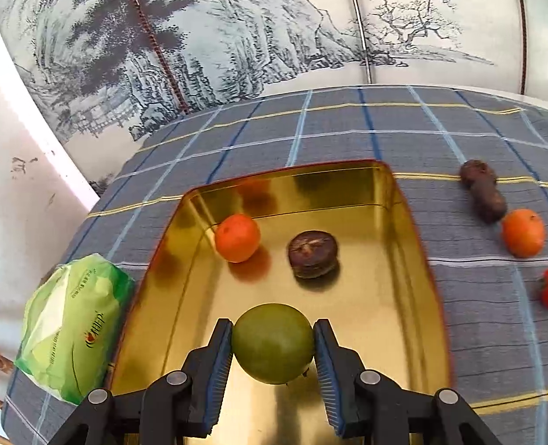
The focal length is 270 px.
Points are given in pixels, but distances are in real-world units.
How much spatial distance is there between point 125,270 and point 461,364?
311 mm

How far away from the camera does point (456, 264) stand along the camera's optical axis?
16.7cm

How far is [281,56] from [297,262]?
593mm

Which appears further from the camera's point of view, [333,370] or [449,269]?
[449,269]

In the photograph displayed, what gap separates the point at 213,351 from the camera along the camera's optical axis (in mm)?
86

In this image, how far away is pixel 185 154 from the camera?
0.434 m

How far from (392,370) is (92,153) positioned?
3.202 ft

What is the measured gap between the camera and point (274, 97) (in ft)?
1.790

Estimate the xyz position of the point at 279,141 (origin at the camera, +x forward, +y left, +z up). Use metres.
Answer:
(0.371, -0.007, 0.115)

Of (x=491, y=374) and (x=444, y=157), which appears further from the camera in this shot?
(x=444, y=157)

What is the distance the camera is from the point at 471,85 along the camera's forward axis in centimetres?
51.9

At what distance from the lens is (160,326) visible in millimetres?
172

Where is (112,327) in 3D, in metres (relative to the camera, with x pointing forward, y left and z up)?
(0.189, 0.139, -0.085)

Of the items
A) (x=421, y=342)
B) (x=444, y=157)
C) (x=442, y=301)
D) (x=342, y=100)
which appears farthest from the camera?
(x=342, y=100)

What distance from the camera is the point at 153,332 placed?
6.39 inches

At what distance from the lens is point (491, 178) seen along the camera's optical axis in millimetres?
194

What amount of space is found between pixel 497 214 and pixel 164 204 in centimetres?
36.5

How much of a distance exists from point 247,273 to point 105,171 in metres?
0.848

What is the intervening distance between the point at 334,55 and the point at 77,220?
101.6 cm

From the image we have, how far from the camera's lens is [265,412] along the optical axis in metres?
0.130

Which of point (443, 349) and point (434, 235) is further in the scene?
point (434, 235)

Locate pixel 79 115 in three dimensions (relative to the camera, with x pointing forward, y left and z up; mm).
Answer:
(643, 606, 361)

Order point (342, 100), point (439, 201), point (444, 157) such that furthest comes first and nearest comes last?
point (342, 100), point (444, 157), point (439, 201)
